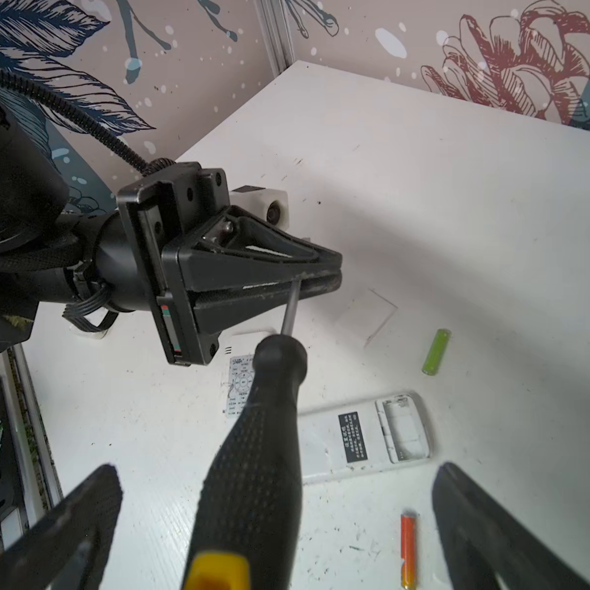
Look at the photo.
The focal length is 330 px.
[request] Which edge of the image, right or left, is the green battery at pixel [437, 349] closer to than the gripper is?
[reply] right
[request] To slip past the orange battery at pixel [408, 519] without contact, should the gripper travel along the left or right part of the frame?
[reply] left
